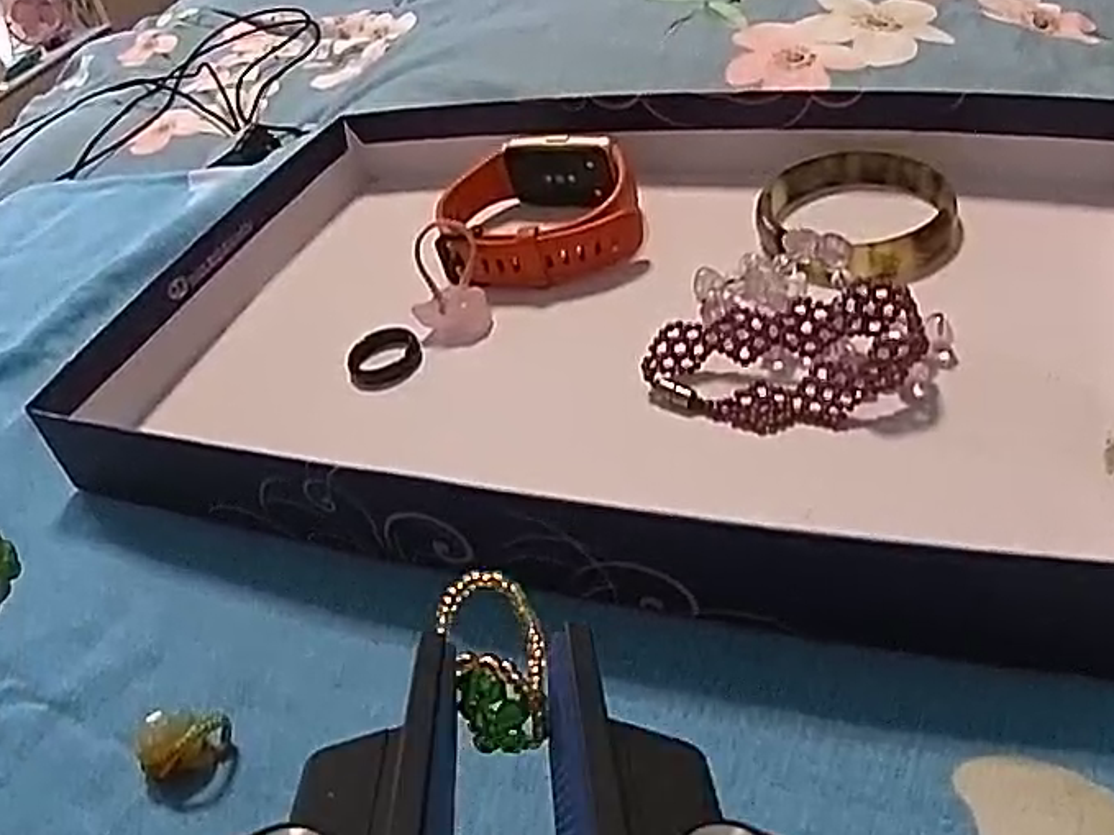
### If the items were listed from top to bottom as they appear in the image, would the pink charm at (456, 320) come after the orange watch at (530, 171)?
Yes

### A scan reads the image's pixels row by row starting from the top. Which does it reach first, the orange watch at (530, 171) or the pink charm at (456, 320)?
The orange watch

